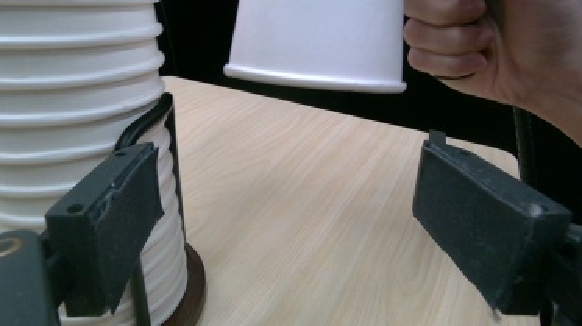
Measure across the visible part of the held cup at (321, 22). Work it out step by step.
Physical span ~ 7.0 cm
Opposite edges: (236, 22), (401, 22)
Span in pixels = 401 - 236 = 165 px
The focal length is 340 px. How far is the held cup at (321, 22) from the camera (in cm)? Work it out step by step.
Depth = focal length * physical span / span in pixels = 340 * 7.0 / 165 = 14.4 cm
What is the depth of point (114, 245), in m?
0.072
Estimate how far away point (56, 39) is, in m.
0.110
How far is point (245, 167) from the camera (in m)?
0.367
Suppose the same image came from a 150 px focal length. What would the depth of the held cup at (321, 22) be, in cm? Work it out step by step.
Depth = focal length * physical span / span in pixels = 150 * 7.0 / 165 = 6.4 cm
